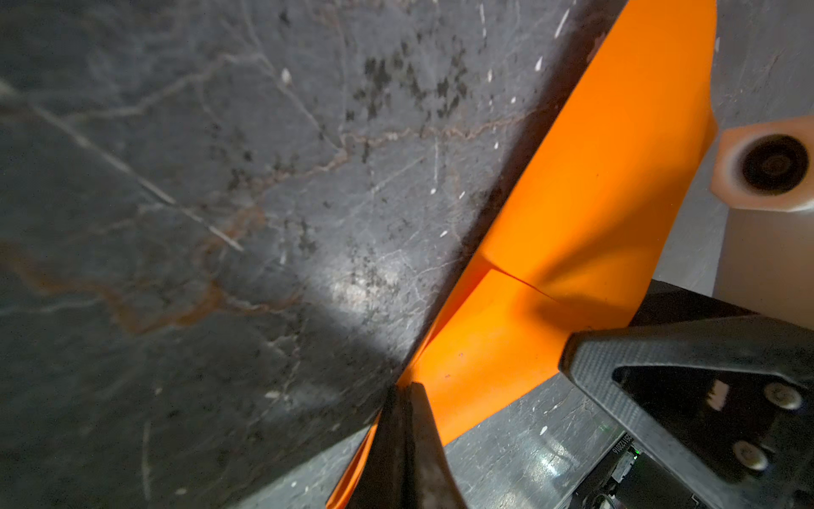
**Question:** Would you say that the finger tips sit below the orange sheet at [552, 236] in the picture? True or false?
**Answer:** True.

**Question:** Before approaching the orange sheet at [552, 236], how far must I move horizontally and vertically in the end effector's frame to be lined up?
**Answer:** The gripper should go 0.054 meters to the right and 0.043 meters up.

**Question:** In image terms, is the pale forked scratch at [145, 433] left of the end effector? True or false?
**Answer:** true

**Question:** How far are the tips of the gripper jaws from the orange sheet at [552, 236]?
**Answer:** 0.075 meters from the fingertips.

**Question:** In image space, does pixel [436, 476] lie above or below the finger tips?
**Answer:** Pixel [436, 476] appears below the finger tips in the picture.

